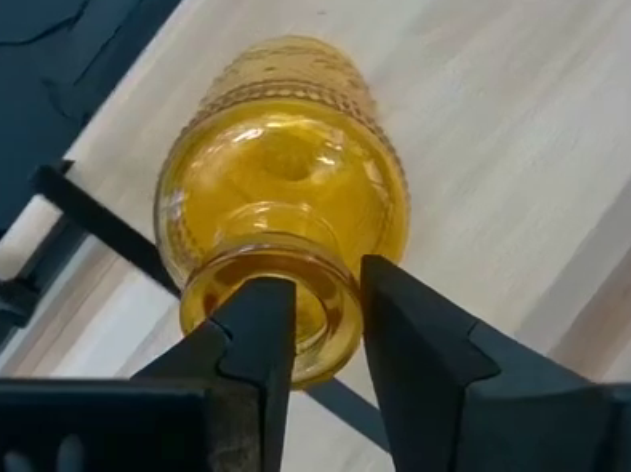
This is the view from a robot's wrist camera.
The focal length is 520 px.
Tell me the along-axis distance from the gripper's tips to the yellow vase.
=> 1.2 centimetres
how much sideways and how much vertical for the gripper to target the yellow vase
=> Left by 1.1 centimetres / up by 1.4 centimetres
